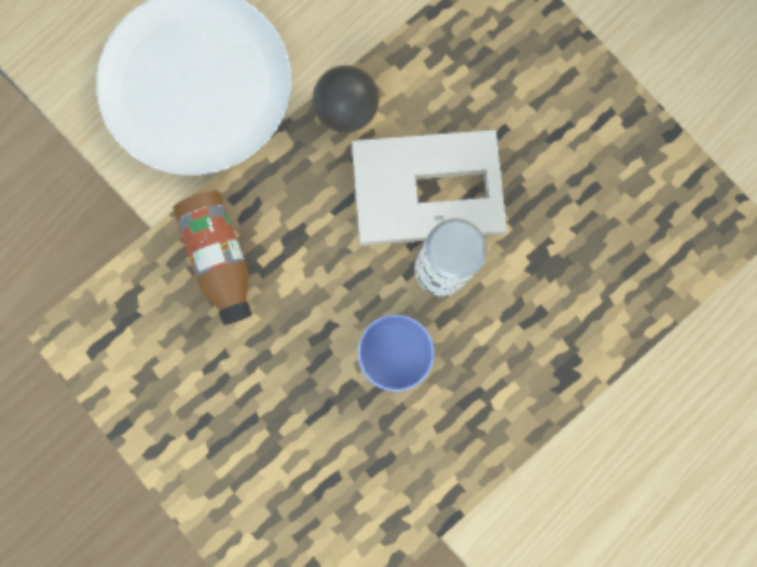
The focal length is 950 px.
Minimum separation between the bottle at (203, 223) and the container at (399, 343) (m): 0.107
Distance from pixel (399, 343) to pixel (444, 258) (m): 0.146
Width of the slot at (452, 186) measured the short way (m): 0.029
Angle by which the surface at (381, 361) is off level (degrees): 0
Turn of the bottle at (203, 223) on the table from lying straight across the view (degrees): 70
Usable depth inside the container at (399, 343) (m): 0.045
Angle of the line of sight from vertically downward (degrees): 8
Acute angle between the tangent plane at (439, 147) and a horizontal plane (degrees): 0
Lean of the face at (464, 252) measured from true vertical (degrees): 90
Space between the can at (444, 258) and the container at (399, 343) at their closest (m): 0.036
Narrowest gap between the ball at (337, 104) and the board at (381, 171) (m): 0.008
